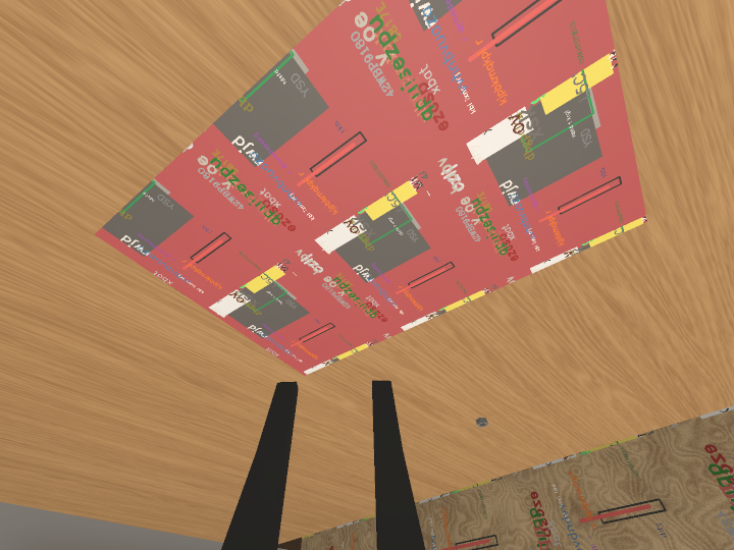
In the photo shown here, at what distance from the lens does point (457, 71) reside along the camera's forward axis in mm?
123

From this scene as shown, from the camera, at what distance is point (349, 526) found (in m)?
0.69

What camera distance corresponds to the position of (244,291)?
0.19 m

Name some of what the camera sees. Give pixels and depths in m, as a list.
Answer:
- book (395, 173): 0.148 m
- nut (481, 422): 0.333 m

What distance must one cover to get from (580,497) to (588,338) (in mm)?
342

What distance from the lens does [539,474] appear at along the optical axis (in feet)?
1.66

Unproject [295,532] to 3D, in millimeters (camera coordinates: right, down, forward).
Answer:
(-127, 456, 602)

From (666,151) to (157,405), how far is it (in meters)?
0.41

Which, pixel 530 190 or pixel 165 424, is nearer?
pixel 530 190

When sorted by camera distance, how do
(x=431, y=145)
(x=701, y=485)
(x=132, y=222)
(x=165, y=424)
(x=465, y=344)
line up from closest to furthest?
1. (x=431, y=145)
2. (x=132, y=222)
3. (x=465, y=344)
4. (x=165, y=424)
5. (x=701, y=485)

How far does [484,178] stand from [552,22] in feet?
0.18

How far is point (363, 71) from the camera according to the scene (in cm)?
12.3

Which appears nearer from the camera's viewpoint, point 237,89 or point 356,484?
point 237,89

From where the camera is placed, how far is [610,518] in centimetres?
42.6

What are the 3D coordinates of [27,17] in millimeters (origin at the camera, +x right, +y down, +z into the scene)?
(-128, -97, 128)

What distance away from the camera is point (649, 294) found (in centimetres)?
22.9

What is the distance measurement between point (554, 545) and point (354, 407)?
37.2 centimetres

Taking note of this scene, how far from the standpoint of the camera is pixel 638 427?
35.6cm
